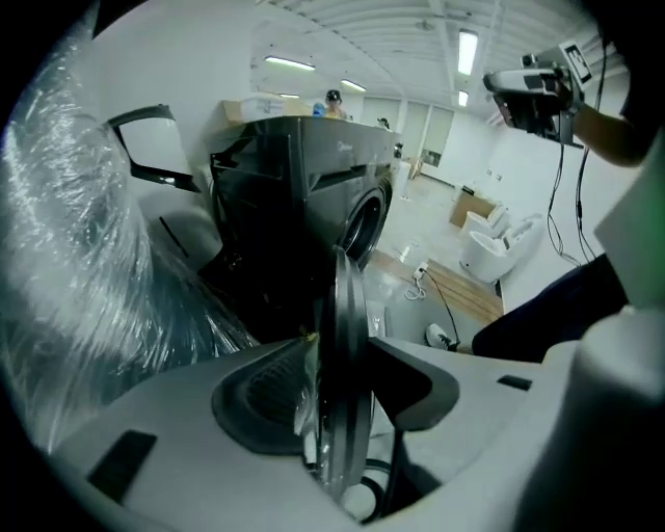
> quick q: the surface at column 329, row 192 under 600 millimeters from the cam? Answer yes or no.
Yes
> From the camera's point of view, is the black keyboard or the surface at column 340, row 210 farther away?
I don't see the black keyboard anywhere in the frame.
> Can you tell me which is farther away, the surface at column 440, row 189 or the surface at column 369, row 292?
The surface at column 440, row 189
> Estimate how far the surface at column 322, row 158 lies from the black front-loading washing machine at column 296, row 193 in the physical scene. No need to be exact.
Approx. 78 millimeters
